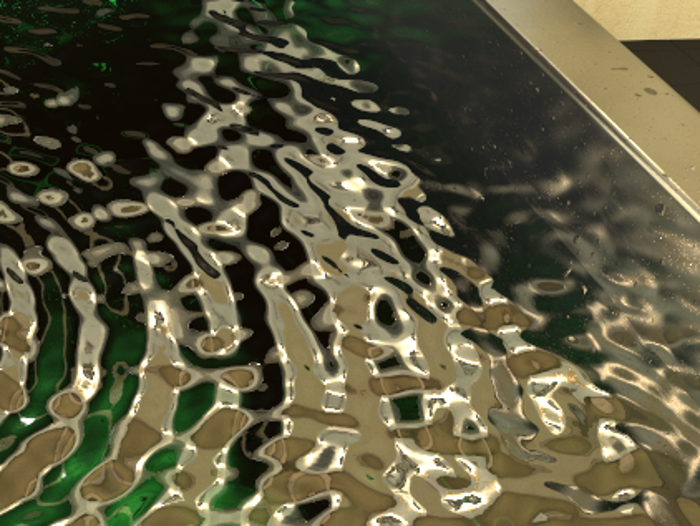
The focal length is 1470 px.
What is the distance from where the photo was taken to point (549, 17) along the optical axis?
4.38 ft

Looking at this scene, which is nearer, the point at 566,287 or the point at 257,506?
the point at 257,506

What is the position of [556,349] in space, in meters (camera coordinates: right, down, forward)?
(0.15, 0.06, 1.11)

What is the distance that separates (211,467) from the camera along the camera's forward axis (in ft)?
3.06

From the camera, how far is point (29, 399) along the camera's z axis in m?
0.96

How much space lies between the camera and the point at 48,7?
1.45m

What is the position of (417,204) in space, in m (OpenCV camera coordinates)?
(0.06, -0.05, 1.25)

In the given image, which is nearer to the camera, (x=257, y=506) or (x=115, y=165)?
(x=257, y=506)

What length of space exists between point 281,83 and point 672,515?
1.95 ft

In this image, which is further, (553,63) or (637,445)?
(553,63)

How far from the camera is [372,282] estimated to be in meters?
1.14

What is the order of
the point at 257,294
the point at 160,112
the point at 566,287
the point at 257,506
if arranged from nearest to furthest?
the point at 257,506
the point at 257,294
the point at 566,287
the point at 160,112

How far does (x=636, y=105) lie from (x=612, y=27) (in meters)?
2.10

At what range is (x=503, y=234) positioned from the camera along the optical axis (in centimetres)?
124

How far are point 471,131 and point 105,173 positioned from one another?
35cm

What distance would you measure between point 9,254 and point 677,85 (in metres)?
2.28

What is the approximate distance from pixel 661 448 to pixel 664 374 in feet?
0.32

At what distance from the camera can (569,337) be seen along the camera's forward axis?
112 cm

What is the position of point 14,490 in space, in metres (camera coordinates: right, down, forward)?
(-0.21, 0.14, 0.88)

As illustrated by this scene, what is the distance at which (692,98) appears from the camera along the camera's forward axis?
10.1ft

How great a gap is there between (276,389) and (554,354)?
224mm

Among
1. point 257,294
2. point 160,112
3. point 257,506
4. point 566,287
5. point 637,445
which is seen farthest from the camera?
point 160,112

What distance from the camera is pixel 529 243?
124 centimetres
